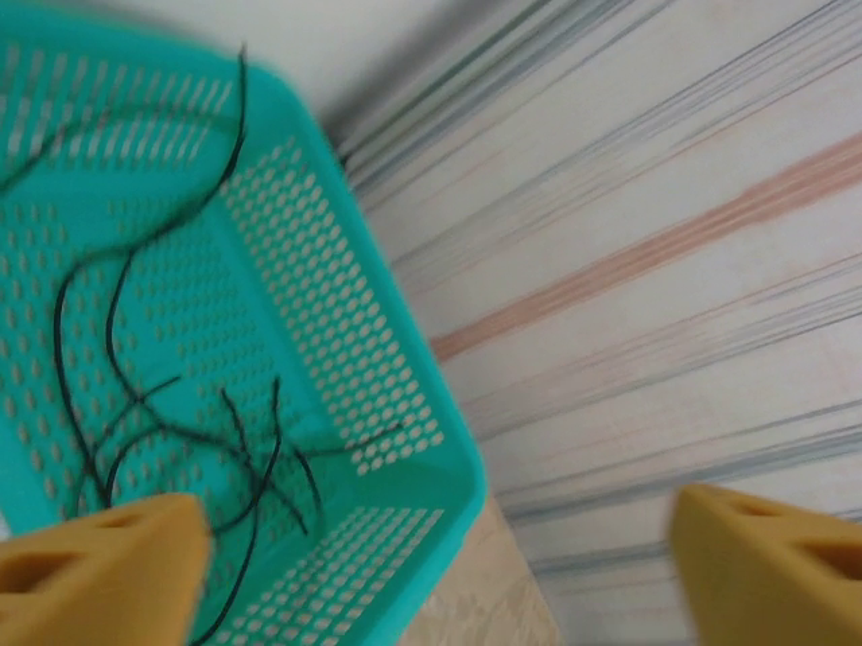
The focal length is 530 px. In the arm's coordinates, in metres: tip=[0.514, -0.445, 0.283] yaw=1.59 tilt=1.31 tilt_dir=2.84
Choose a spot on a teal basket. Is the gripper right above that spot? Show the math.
Teal basket: pixel (402, 312)
Spot straight below the gripper: left of the picture
Error right in the picture ≈ 0.137 m
Error up in the picture ≈ 0.217 m
Picture right, in the arm's axes = (cos(yaw), sin(yaw)) = (cos(1.59), sin(1.59)) = (-0.019, 1.000)
Picture up, in the arm's axes = (-sin(yaw), cos(yaw)) = (-1.000, -0.019)
Move = error right × picture right + error up × picture up = 0.137 × (-0.019, 1.000) + 0.217 × (-1.000, -0.019) = (-0.220, 0.133) m
Target = tip + move = (0.514, -0.445) + (-0.220, 0.133) = (0.294, -0.312) m
Distance to move = √((-0.220)² + 0.133²) = 0.257 m
Lined up (within 0.02 m)? 0.257 ≥ 0.02, so no
